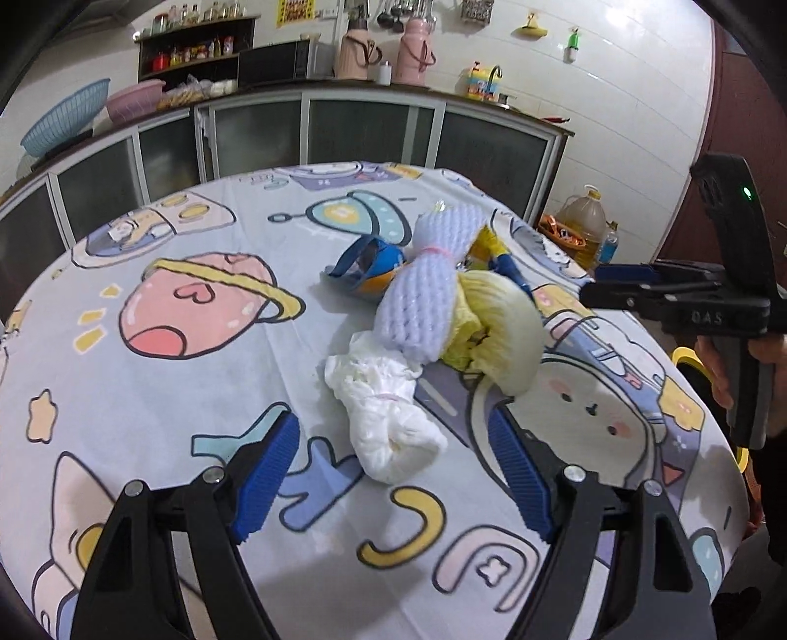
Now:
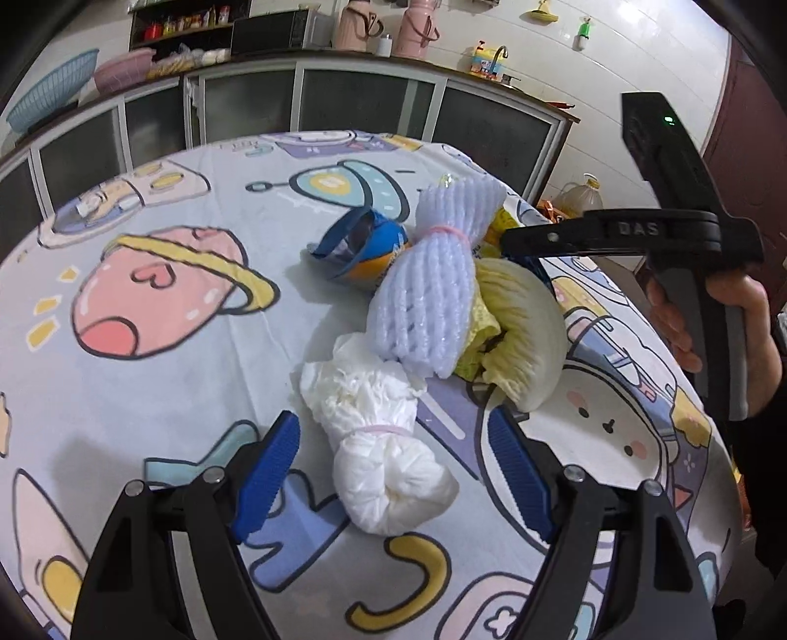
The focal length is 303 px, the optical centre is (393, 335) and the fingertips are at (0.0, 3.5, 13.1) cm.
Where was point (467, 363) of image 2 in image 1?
[458, 355]
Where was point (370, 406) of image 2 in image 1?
[378, 381]
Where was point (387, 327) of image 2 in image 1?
[389, 323]
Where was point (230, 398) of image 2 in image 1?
[268, 386]
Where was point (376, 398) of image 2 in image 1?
[382, 375]
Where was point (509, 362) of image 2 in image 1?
[491, 352]
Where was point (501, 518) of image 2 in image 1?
[489, 478]
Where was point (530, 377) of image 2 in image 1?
[508, 362]
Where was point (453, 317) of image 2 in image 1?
[437, 314]
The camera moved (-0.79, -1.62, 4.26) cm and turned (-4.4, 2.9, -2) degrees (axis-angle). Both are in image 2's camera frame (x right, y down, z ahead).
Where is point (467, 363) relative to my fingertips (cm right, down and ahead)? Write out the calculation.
Same point in image 1: (458, 355)
Lens distortion: small
Corrected for the turn = (458, 355) rotated by (4.4, -2.9, 2) degrees = (442, 334)
Disparity in y = 334 - 363 = -29 px
Pixels from centre = 334 - 335 = -1 px
Depth = (focal length * move down - pixels from centre * move ahead) / disparity = (303 * (-1.62) - (-1) * 4.26) / (-29) = (-490.86 - (-4.26)) / (-29) = -486.6 / (-29) = 16.8 cm
Right of the camera = (x - centre x) * depth / focal length = (467 - 393) * 16.8 / 303 = 4.1 cm
Down from the camera = (y - centre y) * depth / focal length = (363 - 335) * 16.8 / 303 = 1.6 cm
Offset = (right, down, depth) - fingertips = (4.1, 1.6, 16.8) - (0.0, 3.5, 13.1) = (4.1, -1.9, 3.7) cm
Between the fingers? no
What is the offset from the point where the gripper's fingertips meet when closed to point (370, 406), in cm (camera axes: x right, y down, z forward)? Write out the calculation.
Same point in image 1: (378, 381)
Lens distortion: small
Corrected for the turn = (378, 381) rotated by (4.4, -2.9, 2) degrees = (362, 357)
Disparity in y = 357 - 406 = -49 px
Pixels from centre = 357 - 335 = 22 px
Depth = (focal length * move down - pixels from centre * move ahead) / disparity = (303 * (-1.62) - 22 * 4.26) / (-49) = (-490.86 - 93.72) / (-49) = -584.58 / (-49) = 11.9 cm
Right of the camera = (x - centre x) * depth / focal length = (370 - 393) * 11.9 / 303 = -0.9 cm
Down from the camera = (y - centre y) * depth / focal length = (406 - 335) * 11.9 / 303 = 2.8 cm
Offset = (right, down, depth) - fingertips = (-0.9, 2.8, 11.9) - (0.0, 3.5, 13.1) = (-0.9, -0.7, -1.2) cm
Between the fingers? yes
